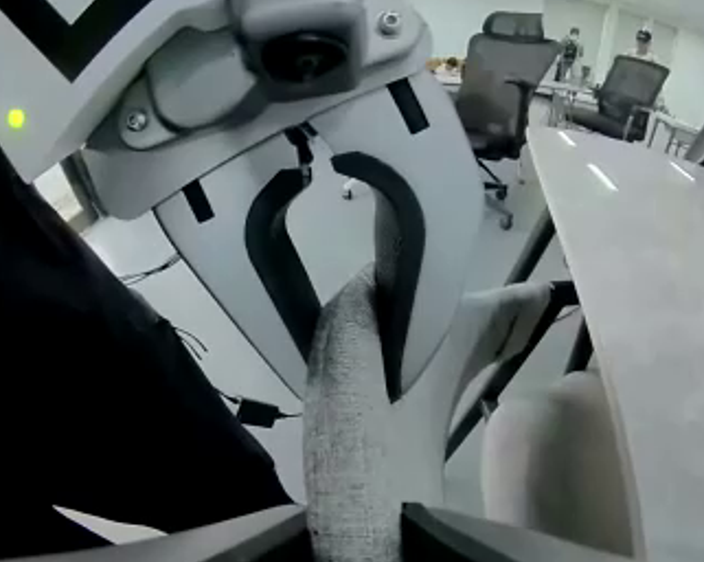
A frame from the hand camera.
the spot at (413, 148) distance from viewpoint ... 99 mm
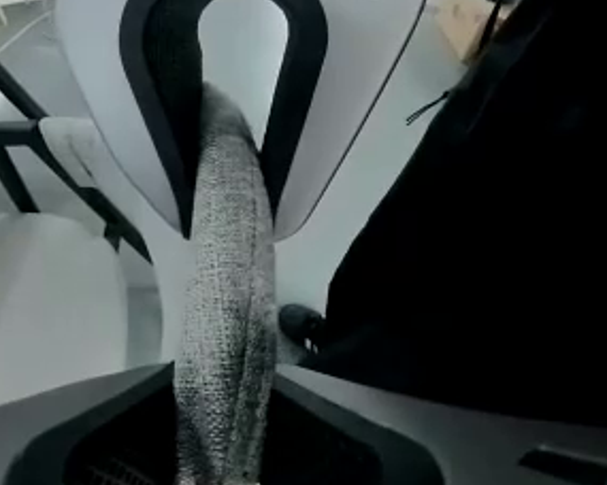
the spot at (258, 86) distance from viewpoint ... 1338 mm
